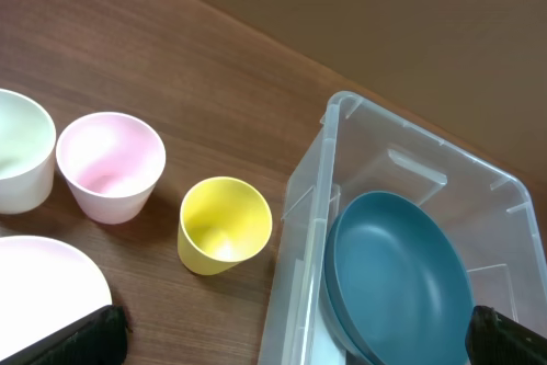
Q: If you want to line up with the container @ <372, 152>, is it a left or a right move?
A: right
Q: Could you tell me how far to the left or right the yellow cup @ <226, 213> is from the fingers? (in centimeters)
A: Looks like 7 centimeters left.
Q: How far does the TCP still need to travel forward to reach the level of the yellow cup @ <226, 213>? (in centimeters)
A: Approximately 23 centimeters.
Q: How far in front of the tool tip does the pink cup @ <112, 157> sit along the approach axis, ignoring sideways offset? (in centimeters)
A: The pink cup @ <112, 157>: 24 centimeters.
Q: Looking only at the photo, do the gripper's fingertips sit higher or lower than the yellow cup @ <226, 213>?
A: The gripper's fingertips are lower in the photo.
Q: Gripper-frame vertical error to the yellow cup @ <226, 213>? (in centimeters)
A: Go 9 centimeters down.
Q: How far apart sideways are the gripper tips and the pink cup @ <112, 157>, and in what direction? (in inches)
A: Something like 7 inches left.
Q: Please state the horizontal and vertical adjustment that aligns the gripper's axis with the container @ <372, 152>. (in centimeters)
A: Go 8 centimeters right and 6 centimeters down.
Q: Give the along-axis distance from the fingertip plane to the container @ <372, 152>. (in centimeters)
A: Roughly 31 centimeters.
